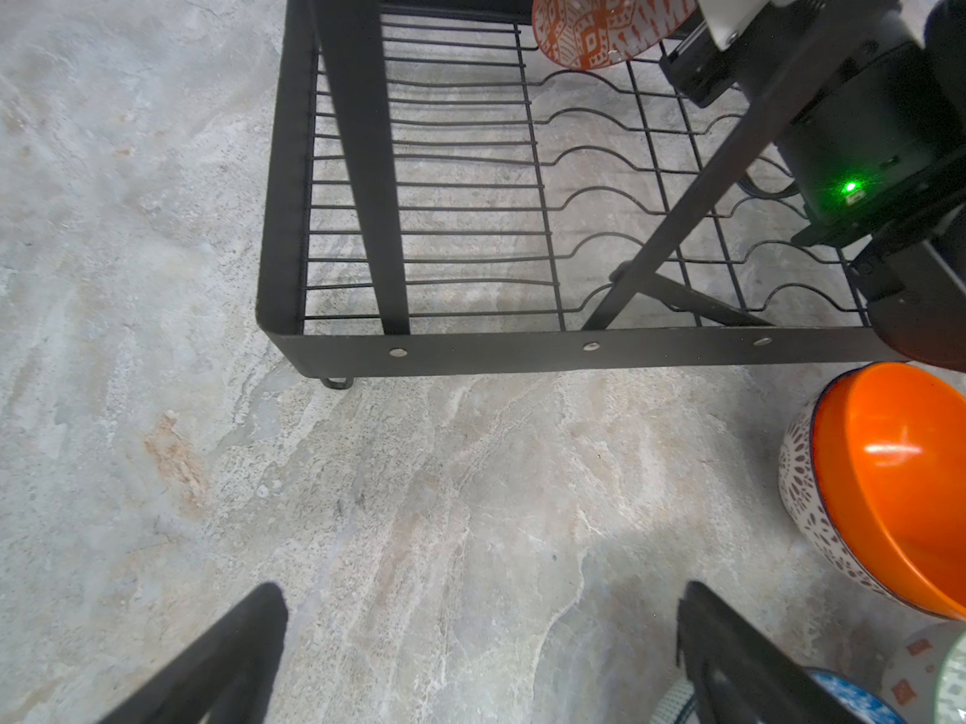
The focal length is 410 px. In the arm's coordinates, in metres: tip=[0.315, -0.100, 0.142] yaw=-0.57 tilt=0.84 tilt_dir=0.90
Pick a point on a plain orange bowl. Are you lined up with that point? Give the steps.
Plain orange bowl: at (928, 493)
Where the gripper would land if it went straight down: (450, 569)
Offset right in the picture ~ 0.261 m
Offset up in the picture ~ 0.033 m
Picture right, in the arm's axes = (cos(yaw), sin(yaw)) = (cos(-0.57), sin(-0.57)) = (0.842, -0.540)
Picture up, in the arm's axes = (-sin(yaw), cos(yaw)) = (0.540, 0.842)
Move = offset right * picture right + offset up * picture up = 0.261 * (0.842, -0.540) + 0.033 * (0.540, 0.842) = (0.238, -0.113) m
Goal = tip + move = (0.315, -0.100) + (0.238, -0.113) = (0.553, -0.213) m
Length of the move = sqrt(0.238**2 + (-0.113)**2) = 0.263 m
Lined up (within 0.02 m)? 0.263 >= 0.02, so no
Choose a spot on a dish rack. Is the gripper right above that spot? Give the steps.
Dish rack: at (477, 174)
Where the gripper would land if it went straight down: (450, 569)
Offset right in the picture ~ 0.014 m
Offset up in the picture ~ 0.244 m
Picture right, in the arm's axes = (cos(yaw), sin(yaw)) = (cos(-0.57), sin(-0.57)) = (0.842, -0.540)
Picture up, in the arm's axes = (-sin(yaw), cos(yaw)) = (0.540, 0.842)
Move = offset right * picture right + offset up * picture up = 0.014 * (0.842, -0.540) + 0.244 * (0.540, 0.842) = (0.144, 0.198) m
Goal = tip + move = (0.315, -0.100) + (0.144, 0.198) = (0.459, 0.098) m
Length of the move = sqrt(0.144**2 + 0.198**2) = 0.245 m
Lined up (within 0.02 m)? 0.245 >= 0.02, so no
